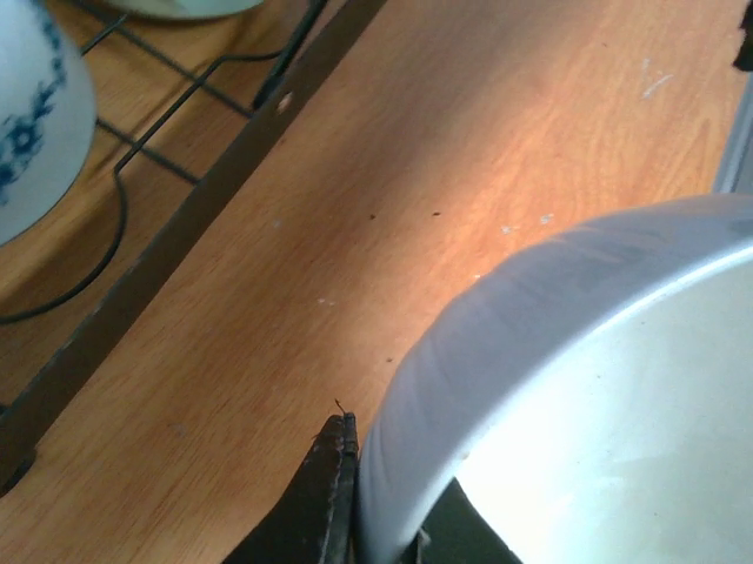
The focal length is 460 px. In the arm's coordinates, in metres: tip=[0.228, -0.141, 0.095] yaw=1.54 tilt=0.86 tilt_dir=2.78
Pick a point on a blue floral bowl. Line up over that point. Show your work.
Blue floral bowl: pixel (48, 100)
Where the gripper would land: (294, 443)
Offset right in the image ≈ -0.087 m
Offset up in the image ≈ 0.089 m
Image right, in the arm's axes = (cos(yaw), sin(yaw)) = (cos(1.54), sin(1.54)) = (0.031, 1.000)
Image up, in the arm's axes = (-sin(yaw), cos(yaw)) = (-1.000, 0.031)
Move = offset right * image right + offset up * image up = -0.087 * (0.031, 1.000) + 0.089 * (-1.000, 0.031) = (-0.092, -0.084) m
New position = tip + move = (0.228, -0.141) + (-0.092, -0.084) = (0.136, -0.225) m
Length of the move = sqrt((-0.092)^2 + (-0.084)^2) = 0.125 m
Lined up before the move (within 0.02 m)? 0.125 >= 0.02, so no
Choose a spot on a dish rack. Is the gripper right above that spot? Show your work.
Dish rack: pixel (301, 67)
Where the gripper would land: (294, 443)
Offset right in the image ≈ -0.018 m
Offset up in the image ≈ 0.116 m
Image right, in the arm's axes = (cos(yaw), sin(yaw)) = (cos(1.54), sin(1.54)) = (0.031, 1.000)
Image up, in the arm's axes = (-sin(yaw), cos(yaw)) = (-1.000, 0.031)
Move = offset right * image right + offset up * image up = -0.018 * (0.031, 1.000) + 0.116 * (-1.000, 0.031) = (-0.117, -0.014) m
New position = tip + move = (0.228, -0.141) + (-0.117, -0.014) = (0.111, -0.155) m
Length of the move = sqrt((-0.117)^2 + (-0.014)^2) = 0.118 m
Lined up (within 0.02 m)? 0.118 >= 0.02, so no
